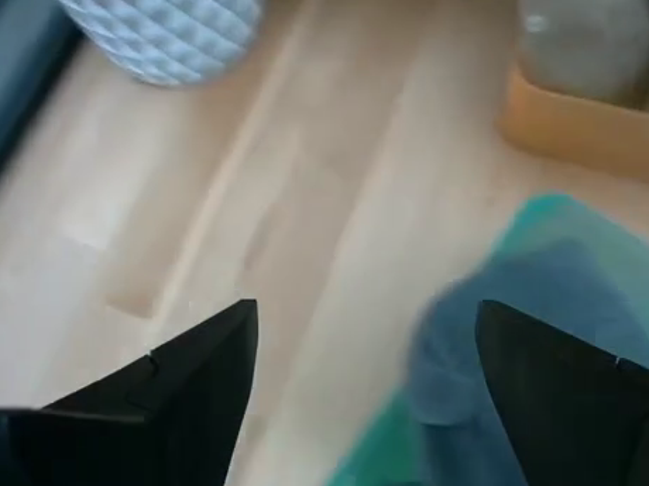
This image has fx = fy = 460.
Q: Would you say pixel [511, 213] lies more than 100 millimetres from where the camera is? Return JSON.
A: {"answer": true}
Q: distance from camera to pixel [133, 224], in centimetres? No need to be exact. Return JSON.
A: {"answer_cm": 30}
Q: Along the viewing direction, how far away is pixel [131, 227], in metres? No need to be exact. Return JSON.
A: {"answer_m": 0.30}
